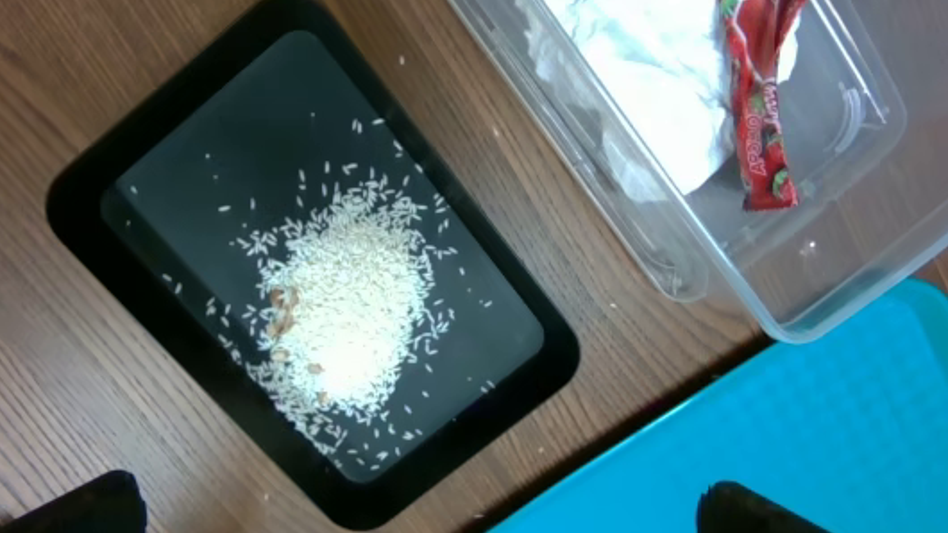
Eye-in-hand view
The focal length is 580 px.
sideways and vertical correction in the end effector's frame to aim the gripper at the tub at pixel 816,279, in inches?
right: 10.4 and down: 3.4

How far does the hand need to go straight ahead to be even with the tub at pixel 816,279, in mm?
286

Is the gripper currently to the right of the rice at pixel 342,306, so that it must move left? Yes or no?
yes

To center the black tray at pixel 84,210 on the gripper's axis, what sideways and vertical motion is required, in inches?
left: 8.0 and down: 1.2

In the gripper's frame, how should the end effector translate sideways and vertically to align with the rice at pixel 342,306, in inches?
left: 2.1 and down: 3.7

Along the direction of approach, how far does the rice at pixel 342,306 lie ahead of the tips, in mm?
258

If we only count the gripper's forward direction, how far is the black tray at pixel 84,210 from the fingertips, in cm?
26.2

